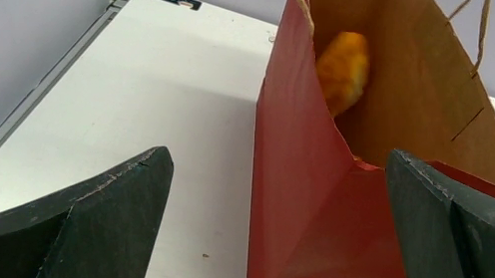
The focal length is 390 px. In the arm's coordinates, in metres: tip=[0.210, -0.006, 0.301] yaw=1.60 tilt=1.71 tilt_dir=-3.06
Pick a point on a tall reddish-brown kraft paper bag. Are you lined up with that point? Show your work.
Tall reddish-brown kraft paper bag: at (307, 248)
Spot straight below the gripper: below the image
Gap right in the image ≈ 0.057 m
Gap up in the image ≈ 0.037 m
Image right, in the arm's axes = (cos(yaw), sin(yaw)) = (cos(1.60), sin(1.60)) = (-0.029, 1.000)
Image up, in the arm's axes = (-sin(yaw), cos(yaw)) = (-1.000, -0.029)
Move = gap right × image right + gap up × image up = 0.057 × (-0.029, 1.000) + 0.037 × (-1.000, -0.029) = (-0.039, 0.056) m
Goal = tip + move = (0.210, -0.006) + (-0.039, 0.056) = (0.171, 0.050) m
Distance to move = √((-0.039)² + 0.056²) = 0.068 m
Lined up (within 0.02 m)? 0.068 ≥ 0.02, so no
